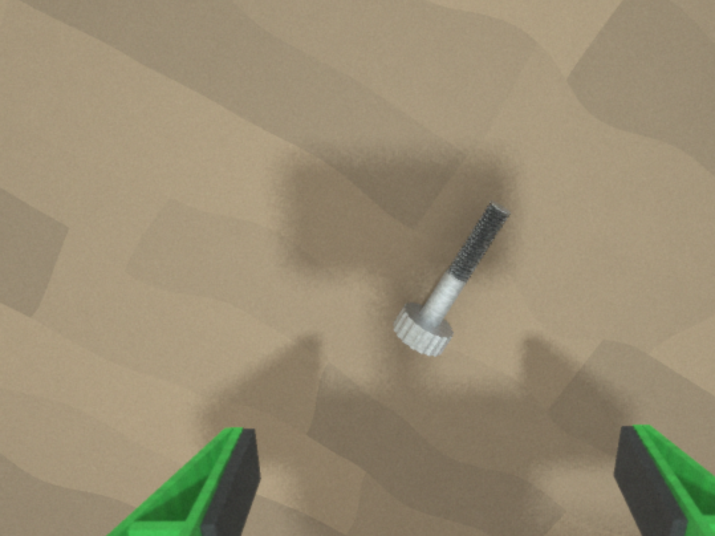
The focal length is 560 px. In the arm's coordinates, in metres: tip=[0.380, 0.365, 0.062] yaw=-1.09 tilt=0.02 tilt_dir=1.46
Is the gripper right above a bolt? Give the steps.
Bolt: pixel (429, 319)
Going straight down, the gripper lands at: (430, 273)
Gap right in the picture ~ -0.001 m
Gap up in the picture ~ -0.011 m
Picture right, in the arm's axes = (cos(yaw), sin(yaw)) = (cos(-1.09), sin(-1.09)) = (0.462, -0.887)
Picture up, in the arm's axes = (-sin(yaw), cos(yaw)) = (0.887, 0.462)
Move = gap right * picture right + gap up * picture up = -0.001 * (0.462, -0.887) + (-0.011) * (0.887, 0.462) = (-0.010, -0.004) m
Target = tip + move = (0.380, 0.365) + (-0.010, -0.004) = (0.370, 0.361) m
Length of the move = sqrt((-0.010)**2 + (-0.004)**2) = 0.011 m
Lined up (within 0.02 m)? 0.011 < 0.02, so yes
